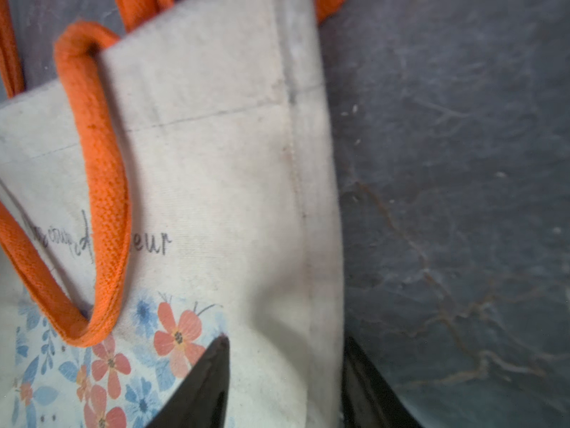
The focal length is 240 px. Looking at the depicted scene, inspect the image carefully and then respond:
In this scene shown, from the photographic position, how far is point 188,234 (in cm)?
10.5

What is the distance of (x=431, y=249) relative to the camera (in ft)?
0.25

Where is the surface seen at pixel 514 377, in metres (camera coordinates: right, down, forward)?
(0.069, 0.046, 0.072)

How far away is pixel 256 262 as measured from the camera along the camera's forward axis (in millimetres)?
93

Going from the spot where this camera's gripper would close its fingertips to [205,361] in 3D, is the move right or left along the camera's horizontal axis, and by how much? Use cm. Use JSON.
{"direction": "left", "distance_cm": 2.7}

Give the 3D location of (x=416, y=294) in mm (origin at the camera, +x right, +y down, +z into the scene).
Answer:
(44, 25, 80)

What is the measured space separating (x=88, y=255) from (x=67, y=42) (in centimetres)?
11.3

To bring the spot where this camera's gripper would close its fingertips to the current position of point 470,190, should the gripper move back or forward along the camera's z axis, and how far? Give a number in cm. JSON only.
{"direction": "back", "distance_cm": 2.6}

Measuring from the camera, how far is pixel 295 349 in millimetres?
94

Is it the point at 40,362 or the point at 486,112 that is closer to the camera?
the point at 486,112

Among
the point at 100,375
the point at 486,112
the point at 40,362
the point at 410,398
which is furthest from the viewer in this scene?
the point at 40,362

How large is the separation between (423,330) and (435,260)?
24 mm

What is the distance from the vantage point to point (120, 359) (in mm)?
158

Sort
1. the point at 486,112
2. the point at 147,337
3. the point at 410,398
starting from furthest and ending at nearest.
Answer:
1. the point at 147,337
2. the point at 410,398
3. the point at 486,112

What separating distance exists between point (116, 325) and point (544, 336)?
20.3 centimetres

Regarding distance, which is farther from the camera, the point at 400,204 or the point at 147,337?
the point at 147,337

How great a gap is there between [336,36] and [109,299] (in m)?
0.16

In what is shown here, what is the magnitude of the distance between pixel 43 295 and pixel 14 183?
0.253 ft

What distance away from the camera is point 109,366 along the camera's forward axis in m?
0.17

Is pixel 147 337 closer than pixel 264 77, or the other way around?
pixel 264 77

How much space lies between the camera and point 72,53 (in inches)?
3.48

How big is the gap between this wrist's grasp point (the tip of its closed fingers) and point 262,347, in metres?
0.01

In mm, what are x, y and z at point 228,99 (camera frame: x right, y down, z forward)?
(-18, -34, 77)

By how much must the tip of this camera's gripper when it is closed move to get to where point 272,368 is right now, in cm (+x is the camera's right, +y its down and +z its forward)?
(-0.6, 1.0, 0.5)

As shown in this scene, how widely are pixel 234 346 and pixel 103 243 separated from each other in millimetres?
76

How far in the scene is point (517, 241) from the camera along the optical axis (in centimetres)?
6.7

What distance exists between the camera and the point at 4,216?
0.559 ft
